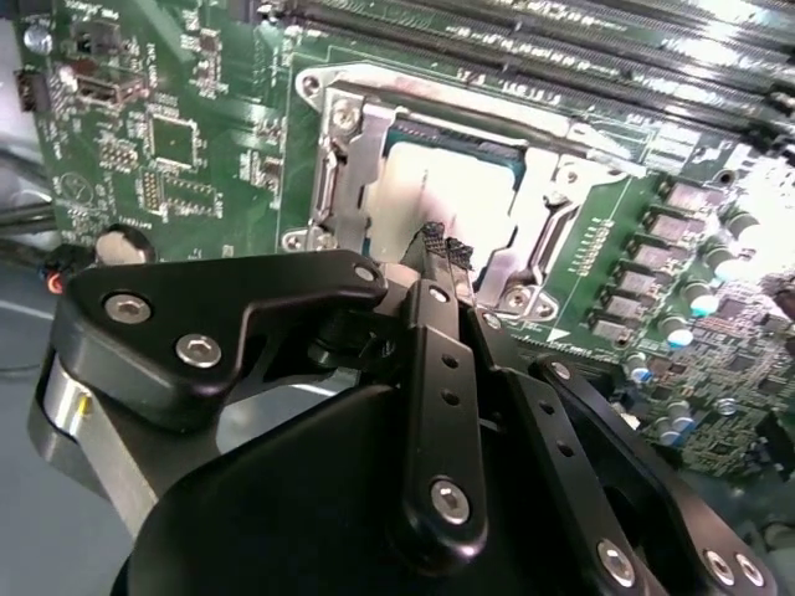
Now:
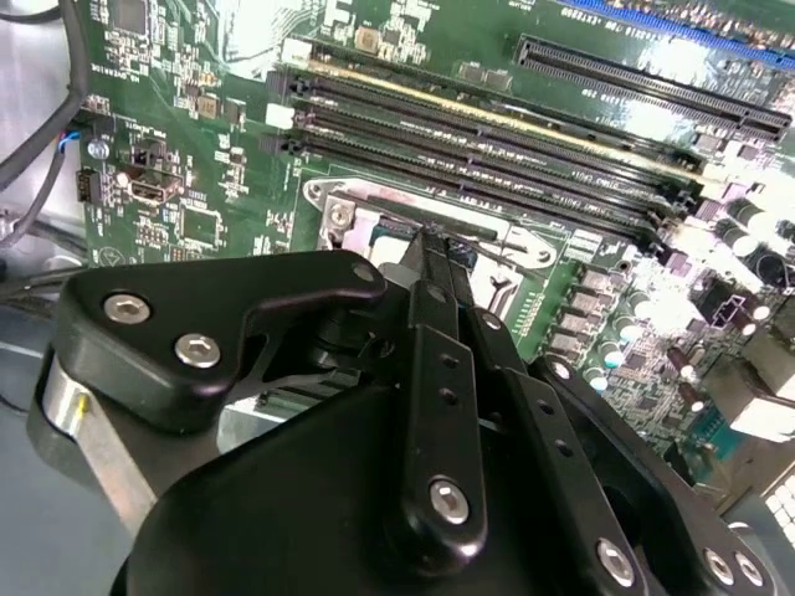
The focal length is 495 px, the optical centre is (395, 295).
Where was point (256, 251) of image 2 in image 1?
[243, 172]
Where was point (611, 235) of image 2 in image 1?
[715, 130]
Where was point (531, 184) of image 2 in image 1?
[603, 59]
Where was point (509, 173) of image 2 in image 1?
[573, 43]
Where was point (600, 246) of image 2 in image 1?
[695, 150]
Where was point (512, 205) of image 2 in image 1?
[575, 91]
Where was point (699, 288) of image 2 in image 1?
out of view
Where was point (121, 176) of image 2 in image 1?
[64, 71]
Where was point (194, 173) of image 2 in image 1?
[159, 68]
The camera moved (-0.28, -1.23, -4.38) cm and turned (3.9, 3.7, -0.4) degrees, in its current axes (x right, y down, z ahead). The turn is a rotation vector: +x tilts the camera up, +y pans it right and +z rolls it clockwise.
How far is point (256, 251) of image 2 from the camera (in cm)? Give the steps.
In image 1: (243, 172)
Lens distortion: small
Without the rotation = (243, 172) rotated by (-3.9, -3.7, 0.4) degrees = (211, 204)
Disparity in y = 204 - 251 = -47 px
Pixels from centre = 204 - 295 = -91 px
Depth = (focal length · move down - pixels from centre · move ahead) / disparity = (495 · (-1.23) - (-91) · (-4.38)) / (-47) = (-608.85 - 398.58) / (-47) = -1007.43 / (-47) = 21.4 cm
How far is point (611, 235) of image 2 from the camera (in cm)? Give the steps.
In image 1: (715, 130)
Lens distortion: small
Without the rotation = (715, 130) rotated by (-3.9, -3.7, 0.4) degrees = (667, 174)
Disparity in y = 174 - 235 = -61 px
Pixels from centre = 174 - 295 = -121 px
Depth = (focal length · move down - pixels from centre · move ahead) / disparity = (495 · (-1.23) - (-121) · (-4.38)) / (-61) = (-608.85 - 529.98) / (-61) = -1138.83 / (-61) = 18.7 cm
